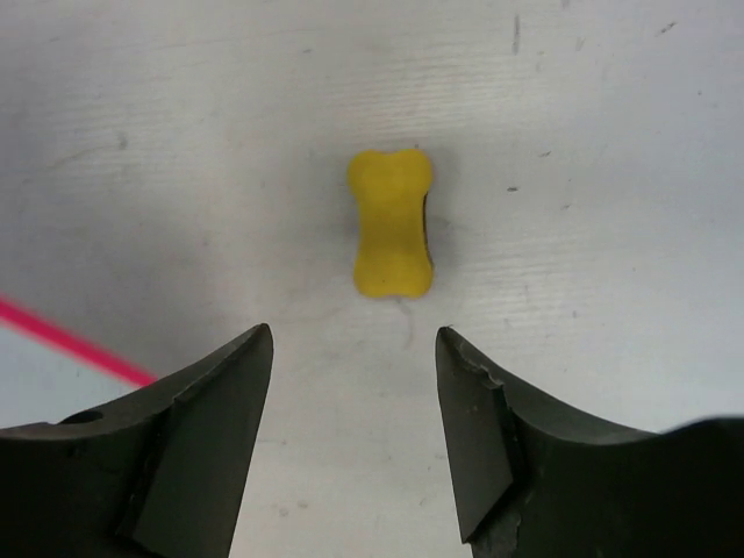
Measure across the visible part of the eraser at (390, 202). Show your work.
Real size ≈ 6.9 cm
Endpoints: (390, 152), (390, 295)
Size in the image = 295 - 152 = 143 px
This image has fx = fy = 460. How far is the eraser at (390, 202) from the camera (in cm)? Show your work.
Depth = focal length × real size / size in the image = 460 × 6.9 / 143 = 22.2 cm
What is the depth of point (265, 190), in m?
0.241
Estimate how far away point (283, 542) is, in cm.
31.2
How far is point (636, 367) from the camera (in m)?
0.244
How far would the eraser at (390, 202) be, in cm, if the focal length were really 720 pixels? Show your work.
Depth = focal length × real size / size in the image = 720 × 6.9 / 143 = 34.7 cm
